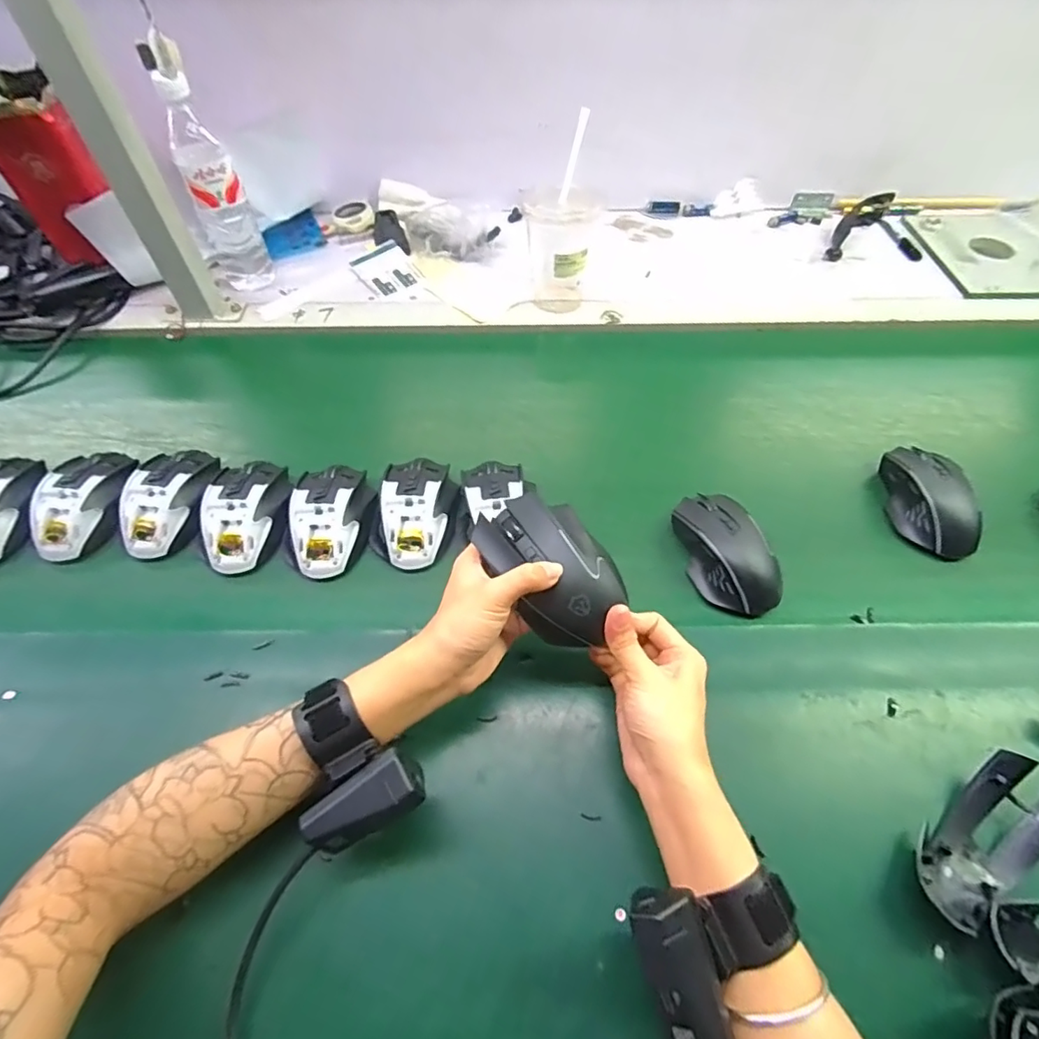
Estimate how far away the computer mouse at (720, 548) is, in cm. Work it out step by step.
Edges: (693, 496), (758, 617)
True size ≈ 11.9 cm
Size in the image = √((758 − 693)² + (617 − 496)²) = 137 px
Focal length ≈ 550 px
Depth = focal length × true size ÷ size in the image = 550 × 11.9 ÷ 137 = 47.8 cm
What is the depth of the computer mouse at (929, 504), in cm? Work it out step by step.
Edges: (929, 451), (929, 554)
True size ≈ 9.5 cm
Size in the image = 554 − 451 = 103 px
Depth = focal length × true size ÷ size in the image = 550 × 9.5 ÷ 103 = 50.7 cm
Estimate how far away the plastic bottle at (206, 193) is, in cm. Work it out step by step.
Edges: (168, 75), (256, 291)
True size ≈ 27.2 cm
Size in the image = √((256 − 168)² + (291 − 75)²) = 233 px
Depth = focal length × true size ÷ size in the image = 550 × 27.2 ÷ 233 = 64.2 cm
